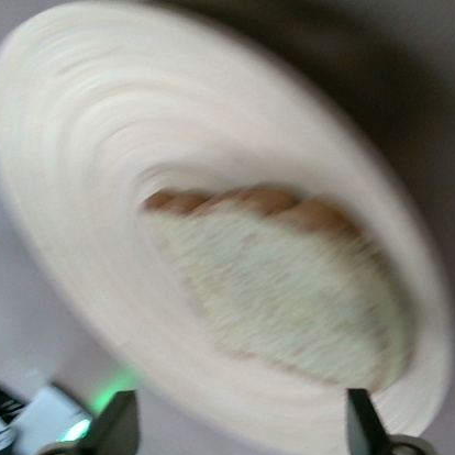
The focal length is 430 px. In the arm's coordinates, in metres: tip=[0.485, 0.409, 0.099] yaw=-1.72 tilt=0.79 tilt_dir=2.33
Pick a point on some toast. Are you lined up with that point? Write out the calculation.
Toast: pixel (278, 290)
Where the gripper would land if lowered vertically: (312, 303)
Error right in the image ≈ -0.020 m
Error up in the image ≈ -0.003 m
Image right, in the arm's axes = (cos(yaw), sin(yaw)) = (cos(-1.72), sin(-1.72)) = (-0.149, -0.989)
Image up, in the arm's axes = (-sin(yaw), cos(yaw)) = (0.989, -0.149)
Move = error right * image right + error up * image up = -0.020 * (-0.149, -0.989) + (-0.003) * (0.989, -0.149) = (0.000, 0.020) m
Target = tip + move = (0.485, 0.409) + (0.000, 0.020) = (0.485, 0.429) m
Distance to move = sqrt(0.000^2 + 0.020^2) = 0.02000 m
Lined up (within 0.02 m)? 0.02000 >= 0.02, so no
